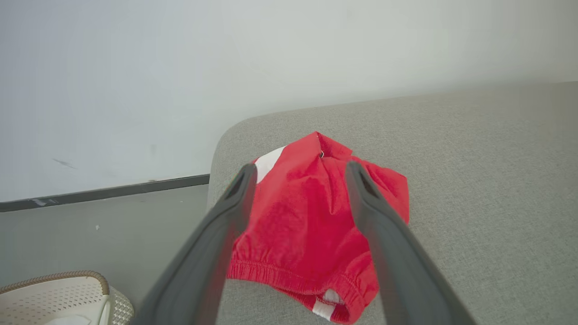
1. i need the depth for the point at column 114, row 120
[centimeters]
I'd say 56.0 cm.
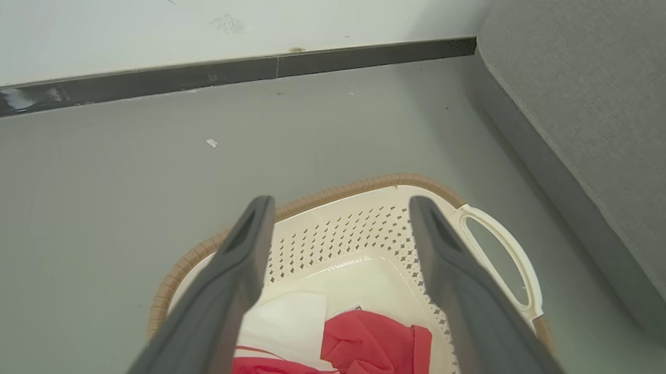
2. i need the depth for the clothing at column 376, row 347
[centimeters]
I'd say 34.2 cm.
